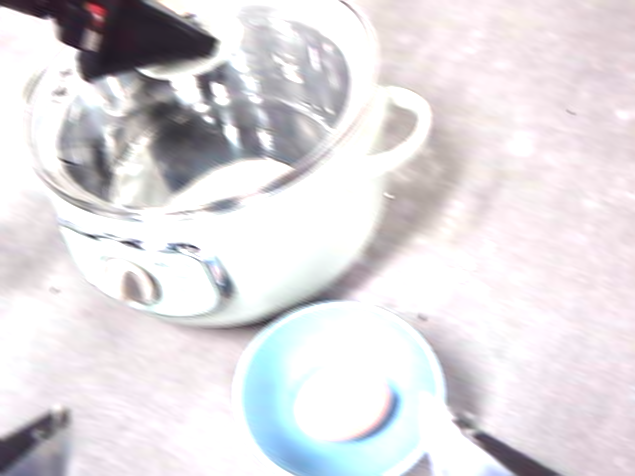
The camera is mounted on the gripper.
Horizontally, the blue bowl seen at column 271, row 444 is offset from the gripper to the right.
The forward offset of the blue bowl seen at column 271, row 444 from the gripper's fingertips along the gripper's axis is nineteen centimetres.
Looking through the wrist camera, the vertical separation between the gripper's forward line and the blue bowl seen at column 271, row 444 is fourteen centimetres down.
